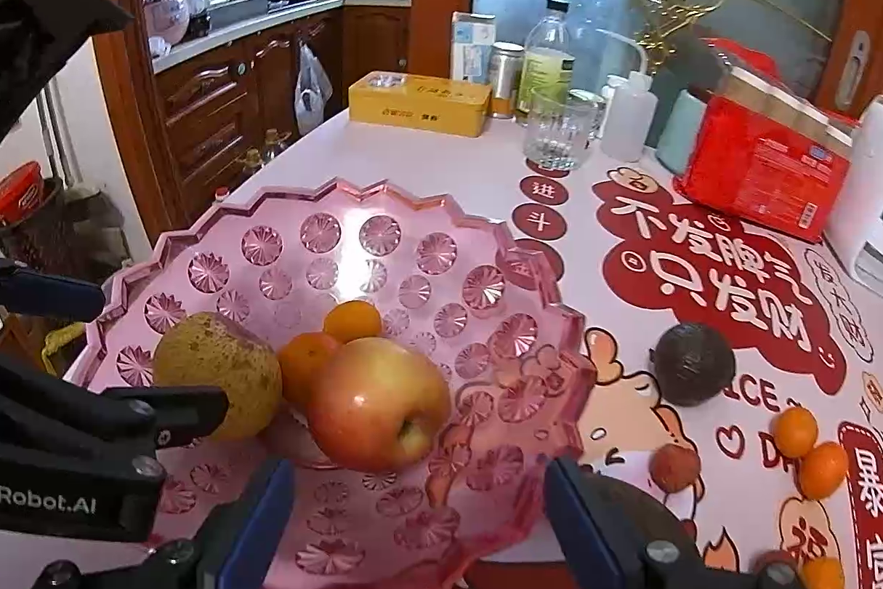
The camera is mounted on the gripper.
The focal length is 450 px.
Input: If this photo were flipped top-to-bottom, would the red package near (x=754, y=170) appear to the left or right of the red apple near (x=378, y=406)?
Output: right
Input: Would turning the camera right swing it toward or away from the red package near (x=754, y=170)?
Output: toward
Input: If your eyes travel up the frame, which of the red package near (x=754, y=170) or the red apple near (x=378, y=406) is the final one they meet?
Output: the red package
